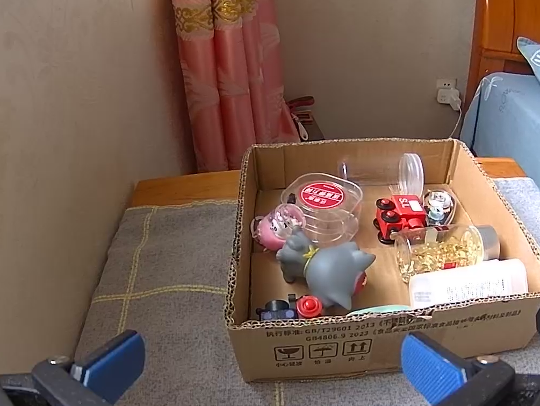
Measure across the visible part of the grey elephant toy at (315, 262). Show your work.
True span: about 7.0 cm
Opposite edges: (283, 246), (360, 285)
Span in pixels = sqrt((360 - 283)^2 + (285 - 246)^2) = 86 px
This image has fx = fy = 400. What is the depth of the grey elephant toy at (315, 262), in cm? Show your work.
Depth = focal length * true span / span in pixels = 400 * 7.0 / 86 = 32.6 cm
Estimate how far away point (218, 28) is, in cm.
64.1
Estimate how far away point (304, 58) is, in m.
1.317
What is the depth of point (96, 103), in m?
0.416
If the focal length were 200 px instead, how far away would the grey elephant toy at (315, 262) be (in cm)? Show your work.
Depth = focal length * true span / span in pixels = 200 * 7.0 / 86 = 16.3 cm
